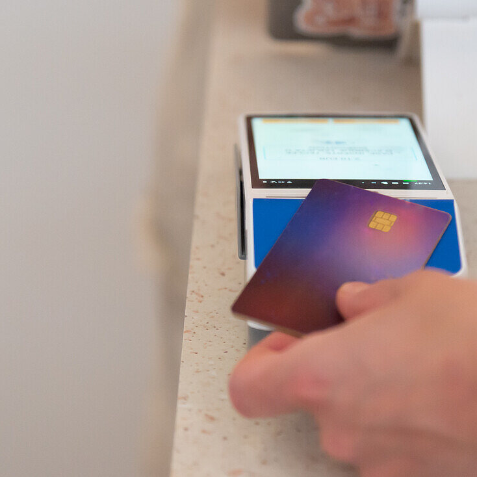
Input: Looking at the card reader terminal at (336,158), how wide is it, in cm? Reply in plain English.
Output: A gripper closing on the card reader terminal at (336,158) needs an opening of about 8.7 centimeters.
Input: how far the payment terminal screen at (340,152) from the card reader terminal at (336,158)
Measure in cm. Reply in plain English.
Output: From the payment terminal screen at (340,152) to the card reader terminal at (336,158) it is 0.6 centimeters.
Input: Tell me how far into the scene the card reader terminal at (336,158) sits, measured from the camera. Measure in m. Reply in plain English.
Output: The camera sees the card reader terminal at (336,158) at a depth of 0.405 meters.
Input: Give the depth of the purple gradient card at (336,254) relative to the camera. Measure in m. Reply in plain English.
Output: The range from the camera to the purple gradient card at (336,254) is 0.343 meters.
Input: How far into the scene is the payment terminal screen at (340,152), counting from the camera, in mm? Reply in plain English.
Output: The range from the camera to the payment terminal screen at (340,152) is 410 millimeters.
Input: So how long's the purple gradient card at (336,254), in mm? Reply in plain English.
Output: The longest measurement of the purple gradient card at (336,254) is around 82 millimeters.
